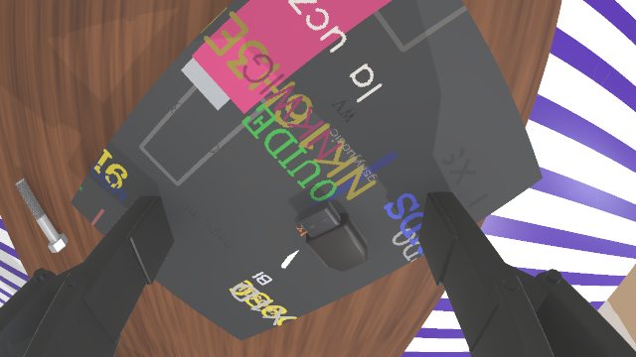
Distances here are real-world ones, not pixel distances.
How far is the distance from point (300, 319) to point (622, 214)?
22.7 centimetres

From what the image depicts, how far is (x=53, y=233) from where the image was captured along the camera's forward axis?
146 mm

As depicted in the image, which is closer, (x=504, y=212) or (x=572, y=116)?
(x=572, y=116)

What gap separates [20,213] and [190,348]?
0.162 metres

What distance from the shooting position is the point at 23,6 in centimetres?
8.9

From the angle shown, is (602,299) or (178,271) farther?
(602,299)

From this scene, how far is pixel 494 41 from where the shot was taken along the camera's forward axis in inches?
3.96

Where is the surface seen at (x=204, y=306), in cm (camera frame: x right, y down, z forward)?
(-6.0, 6.8, 15.0)

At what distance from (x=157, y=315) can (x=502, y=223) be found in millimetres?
224

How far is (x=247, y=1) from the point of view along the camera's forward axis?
0.271ft

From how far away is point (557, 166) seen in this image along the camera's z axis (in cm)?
12.7

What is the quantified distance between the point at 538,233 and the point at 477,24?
12.1 cm

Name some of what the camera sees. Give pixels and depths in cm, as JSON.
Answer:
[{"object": "bolt", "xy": [42, 218], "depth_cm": 14.0}, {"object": "book", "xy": [307, 141], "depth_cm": 10.4}, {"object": "plug", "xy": [333, 237], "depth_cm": 11.2}]

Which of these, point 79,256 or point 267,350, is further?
point 267,350

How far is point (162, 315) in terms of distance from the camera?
0.186 m

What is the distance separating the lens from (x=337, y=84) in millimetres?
95

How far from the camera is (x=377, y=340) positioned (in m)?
0.190

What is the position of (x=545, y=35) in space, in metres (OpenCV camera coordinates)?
(0.093, -0.059, 0.097)
